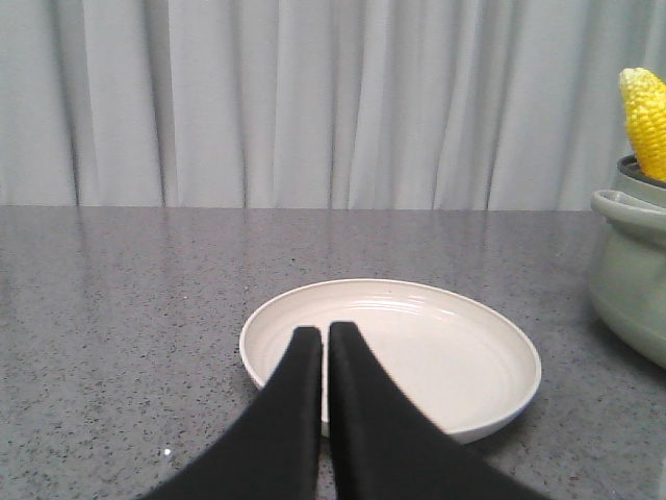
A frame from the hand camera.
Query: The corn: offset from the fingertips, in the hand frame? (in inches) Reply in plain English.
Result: Measured from the fingertips in the gripper frame, the corn lies 9.1 in right, 1.2 in up and 10.7 in forward.
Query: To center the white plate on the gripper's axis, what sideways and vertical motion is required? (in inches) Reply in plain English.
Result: The planar move that aligns the end effector with the white plate is 4.1 in right and 5.9 in down.
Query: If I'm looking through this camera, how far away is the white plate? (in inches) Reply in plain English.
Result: The white plate sits 14.3 in from the camera.
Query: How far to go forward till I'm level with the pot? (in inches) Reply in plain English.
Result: The along-axis distance from the fingertips to the pot works out to 8.9 in.
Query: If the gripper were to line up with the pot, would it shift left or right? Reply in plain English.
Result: The pot is positioned to the gripper's right.
